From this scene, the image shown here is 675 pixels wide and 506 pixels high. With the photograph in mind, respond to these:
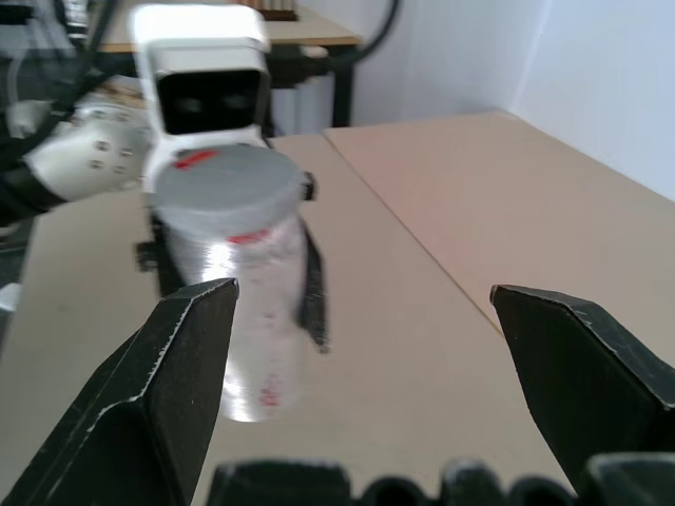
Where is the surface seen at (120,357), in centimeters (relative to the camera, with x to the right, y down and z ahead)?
(-3.3, 1.6, 6.4)

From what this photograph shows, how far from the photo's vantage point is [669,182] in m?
0.564

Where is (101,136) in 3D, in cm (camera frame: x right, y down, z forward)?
(-12.6, -6.3, 22.4)

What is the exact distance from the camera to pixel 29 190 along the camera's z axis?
22.9 cm

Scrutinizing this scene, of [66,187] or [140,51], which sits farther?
[66,187]

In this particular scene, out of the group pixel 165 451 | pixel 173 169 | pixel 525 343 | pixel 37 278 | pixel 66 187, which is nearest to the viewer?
pixel 165 451

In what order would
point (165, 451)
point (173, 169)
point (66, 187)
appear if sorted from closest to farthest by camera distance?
point (165, 451)
point (173, 169)
point (66, 187)

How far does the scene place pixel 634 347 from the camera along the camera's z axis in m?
0.066

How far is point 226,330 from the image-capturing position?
95 mm

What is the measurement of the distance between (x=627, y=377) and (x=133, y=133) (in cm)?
24.7

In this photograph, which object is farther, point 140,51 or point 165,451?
point 140,51

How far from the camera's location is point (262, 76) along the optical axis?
0.159 metres

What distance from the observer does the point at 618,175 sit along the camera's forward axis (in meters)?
0.660

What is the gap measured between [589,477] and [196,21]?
170 mm

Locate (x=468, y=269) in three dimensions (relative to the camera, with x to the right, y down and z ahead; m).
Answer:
(0.144, 0.018, 0.439)

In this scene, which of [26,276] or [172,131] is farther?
[26,276]

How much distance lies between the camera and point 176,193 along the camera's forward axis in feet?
0.440

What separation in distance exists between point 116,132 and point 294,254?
5.89 inches

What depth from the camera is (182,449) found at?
6.7 centimetres

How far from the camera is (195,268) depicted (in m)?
0.140

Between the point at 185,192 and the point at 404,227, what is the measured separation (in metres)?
0.382

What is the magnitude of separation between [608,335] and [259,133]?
0.159 meters
